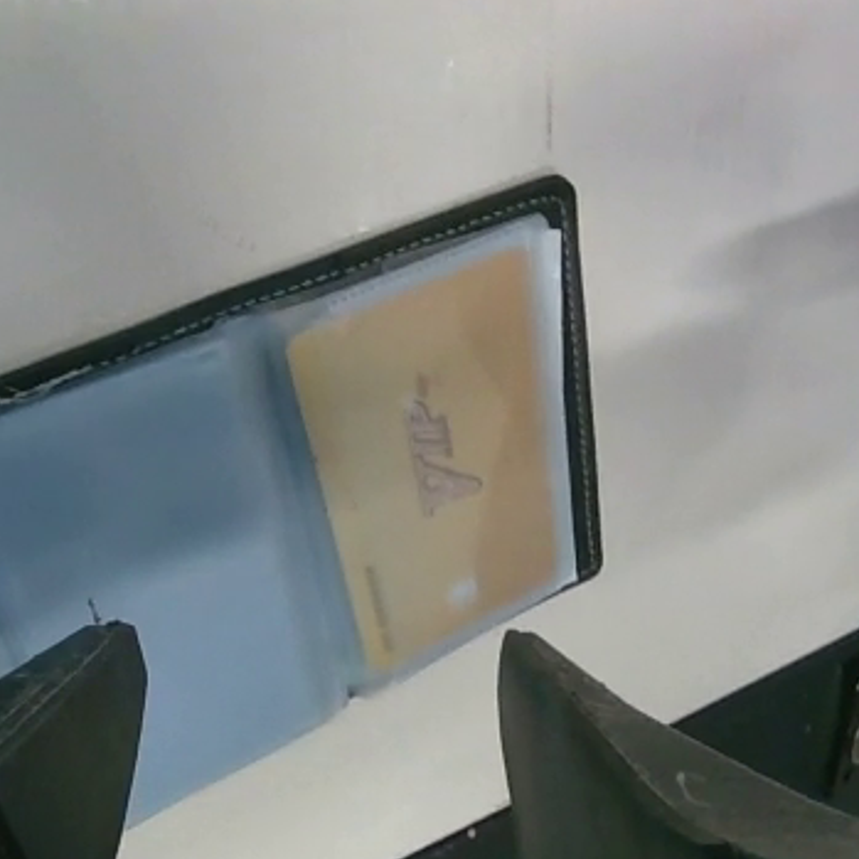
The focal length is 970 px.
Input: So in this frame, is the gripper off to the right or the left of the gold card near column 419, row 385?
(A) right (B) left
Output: B
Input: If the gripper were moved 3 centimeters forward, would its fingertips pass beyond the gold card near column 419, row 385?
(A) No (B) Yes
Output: A
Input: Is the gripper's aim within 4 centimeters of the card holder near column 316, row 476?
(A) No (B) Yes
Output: B
